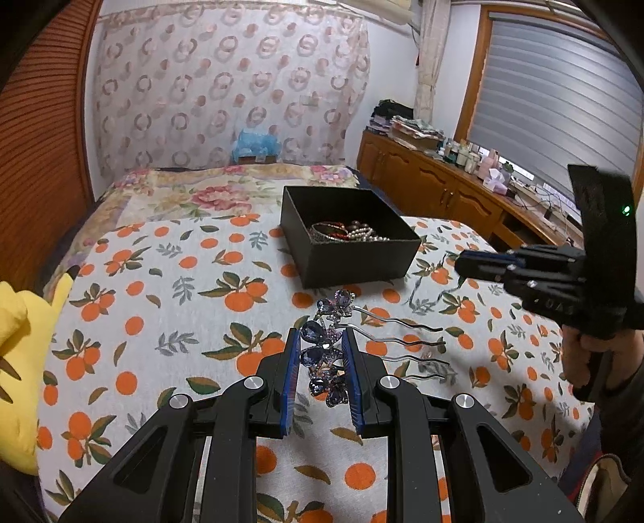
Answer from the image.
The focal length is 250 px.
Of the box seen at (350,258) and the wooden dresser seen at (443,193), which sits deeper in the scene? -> wooden dresser
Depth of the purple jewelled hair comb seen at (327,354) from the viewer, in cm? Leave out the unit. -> 12
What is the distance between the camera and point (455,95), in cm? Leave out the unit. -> 144
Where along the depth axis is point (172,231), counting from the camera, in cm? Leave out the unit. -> 28
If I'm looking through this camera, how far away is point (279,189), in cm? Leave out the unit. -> 114
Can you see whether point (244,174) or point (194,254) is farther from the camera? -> point (244,174)
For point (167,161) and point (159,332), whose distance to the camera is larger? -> point (167,161)
